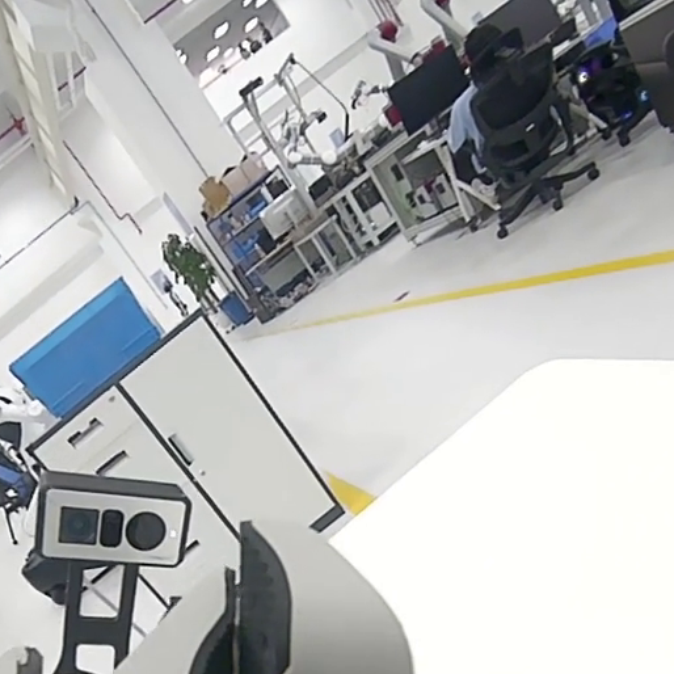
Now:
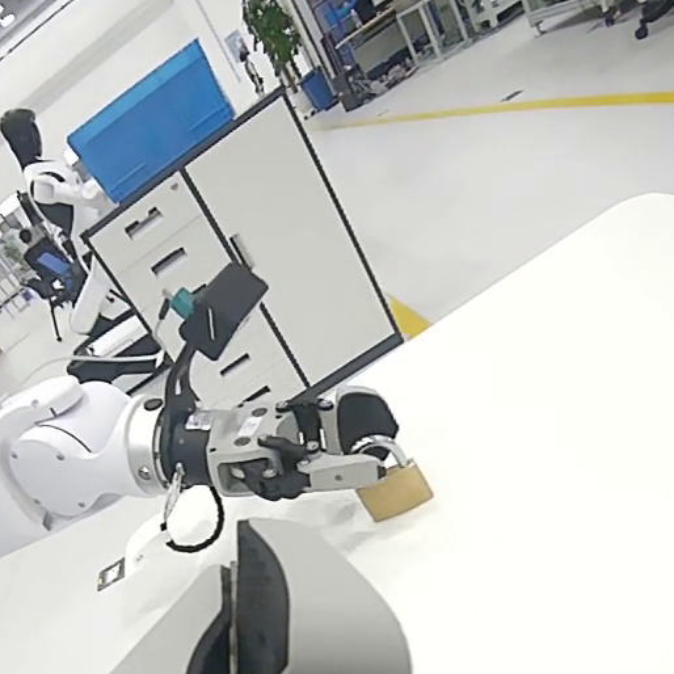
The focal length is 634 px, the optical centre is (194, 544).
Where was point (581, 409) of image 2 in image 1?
[552, 576]
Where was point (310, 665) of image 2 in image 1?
moved
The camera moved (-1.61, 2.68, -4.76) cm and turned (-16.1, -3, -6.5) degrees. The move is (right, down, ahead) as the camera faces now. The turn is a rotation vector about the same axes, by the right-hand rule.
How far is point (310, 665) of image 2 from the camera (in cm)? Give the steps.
Match in image 1: it moved, so can't triangulate
Depth ≈ 9.5 cm
